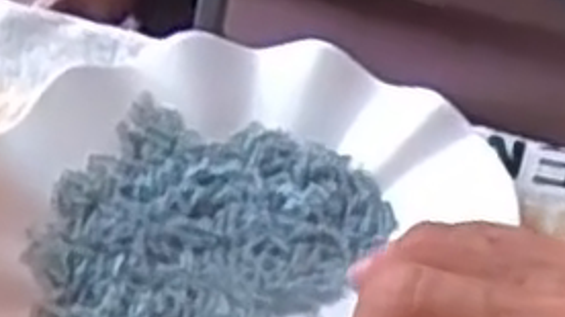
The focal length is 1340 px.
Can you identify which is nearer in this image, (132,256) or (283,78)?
(132,256)

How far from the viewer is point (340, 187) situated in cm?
45.8

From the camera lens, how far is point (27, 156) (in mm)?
458

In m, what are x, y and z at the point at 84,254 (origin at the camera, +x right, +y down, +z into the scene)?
(-0.065, 0.032, 0.438)

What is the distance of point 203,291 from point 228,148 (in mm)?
61

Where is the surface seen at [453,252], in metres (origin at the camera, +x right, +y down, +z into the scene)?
(0.046, 0.026, 0.366)

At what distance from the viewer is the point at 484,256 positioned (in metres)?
0.36

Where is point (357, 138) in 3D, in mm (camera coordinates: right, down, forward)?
(27, -7, 494)

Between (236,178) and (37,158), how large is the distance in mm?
69

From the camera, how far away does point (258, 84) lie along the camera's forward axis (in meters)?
0.50

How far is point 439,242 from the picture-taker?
0.37 m

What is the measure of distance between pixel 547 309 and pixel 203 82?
0.19 metres

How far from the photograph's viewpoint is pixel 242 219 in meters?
0.45

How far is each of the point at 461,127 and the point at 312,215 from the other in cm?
6.4

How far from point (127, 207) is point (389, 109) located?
4.08 inches

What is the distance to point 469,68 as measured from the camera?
3.885 feet

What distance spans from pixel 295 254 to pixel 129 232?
0.183 ft

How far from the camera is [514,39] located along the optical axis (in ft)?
3.94

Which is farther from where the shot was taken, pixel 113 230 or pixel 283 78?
pixel 283 78

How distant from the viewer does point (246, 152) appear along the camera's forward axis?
1.537ft
